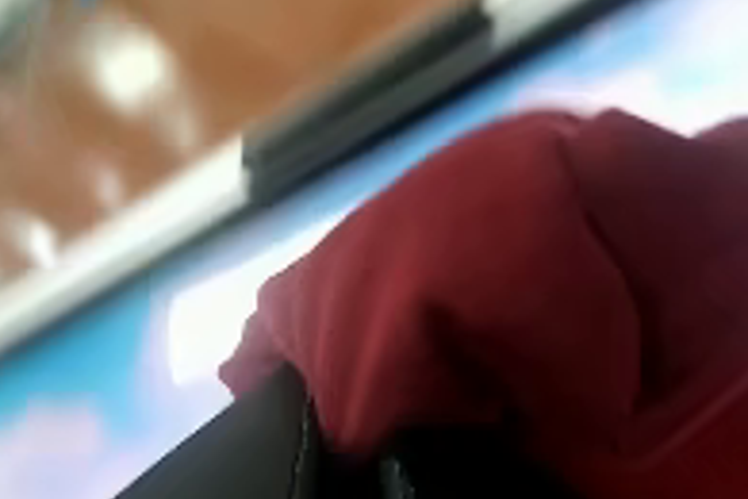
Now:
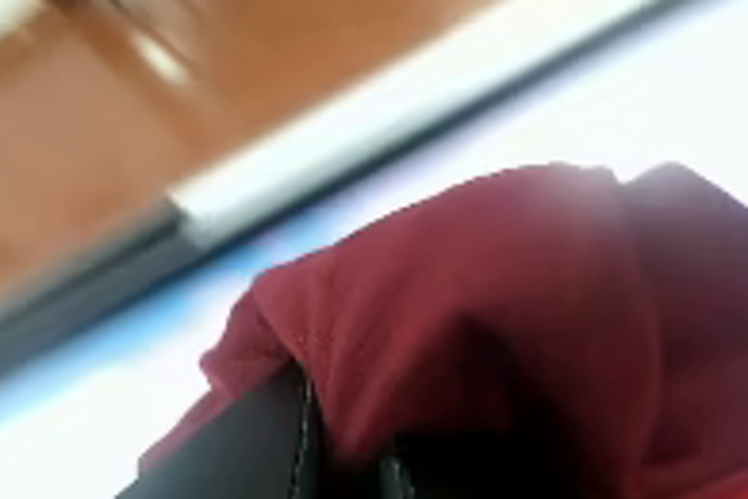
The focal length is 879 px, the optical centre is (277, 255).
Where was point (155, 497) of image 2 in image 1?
on the gripper
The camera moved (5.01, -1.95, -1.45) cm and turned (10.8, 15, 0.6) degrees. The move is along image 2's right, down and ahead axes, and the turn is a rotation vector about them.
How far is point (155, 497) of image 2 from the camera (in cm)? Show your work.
In image 1: it moves with the camera, so can't triangulate
Depth ≈ 10.9 cm
